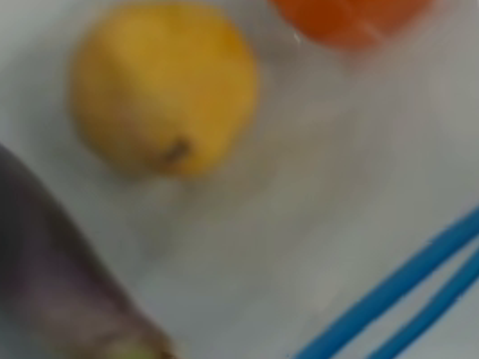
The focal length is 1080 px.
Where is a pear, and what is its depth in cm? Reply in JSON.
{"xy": [164, 85], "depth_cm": 38.8}
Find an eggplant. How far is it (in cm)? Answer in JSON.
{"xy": [47, 259], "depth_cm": 38.7}
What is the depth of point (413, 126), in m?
0.44
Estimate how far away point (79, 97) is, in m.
0.40
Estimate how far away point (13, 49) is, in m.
0.45
